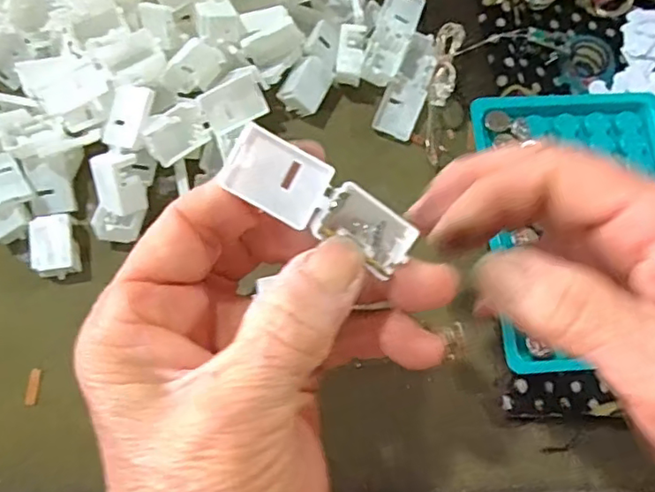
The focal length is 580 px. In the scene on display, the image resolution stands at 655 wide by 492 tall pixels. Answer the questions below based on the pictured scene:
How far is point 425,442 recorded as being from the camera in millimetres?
249

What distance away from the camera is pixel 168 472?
135 mm

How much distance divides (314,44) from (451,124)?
79 mm

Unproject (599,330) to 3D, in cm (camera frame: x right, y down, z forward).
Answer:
(6.9, 2.1, 14.6)

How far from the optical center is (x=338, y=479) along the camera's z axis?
9.66 inches

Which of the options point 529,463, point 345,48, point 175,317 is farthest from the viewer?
point 345,48

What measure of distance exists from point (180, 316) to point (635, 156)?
9.22 inches

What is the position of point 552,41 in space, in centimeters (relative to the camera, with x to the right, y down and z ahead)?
(11.1, -10.1, 28.4)

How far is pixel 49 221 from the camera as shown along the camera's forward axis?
255 mm

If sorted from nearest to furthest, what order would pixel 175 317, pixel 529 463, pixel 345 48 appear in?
pixel 175 317 → pixel 529 463 → pixel 345 48

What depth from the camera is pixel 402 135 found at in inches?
11.23

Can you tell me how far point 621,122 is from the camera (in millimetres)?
285

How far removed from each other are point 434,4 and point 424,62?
0.113 ft

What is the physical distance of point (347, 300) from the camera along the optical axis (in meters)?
0.153

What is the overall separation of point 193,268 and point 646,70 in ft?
0.840

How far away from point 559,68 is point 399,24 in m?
0.085

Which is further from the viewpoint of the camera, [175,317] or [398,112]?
[398,112]

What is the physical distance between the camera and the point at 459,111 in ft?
0.959

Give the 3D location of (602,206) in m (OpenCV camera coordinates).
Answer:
(0.078, -0.011, 0.164)

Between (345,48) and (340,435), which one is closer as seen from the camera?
(340,435)

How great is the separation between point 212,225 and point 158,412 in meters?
0.053

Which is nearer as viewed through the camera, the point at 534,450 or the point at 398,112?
the point at 534,450

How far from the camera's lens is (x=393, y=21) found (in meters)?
0.292
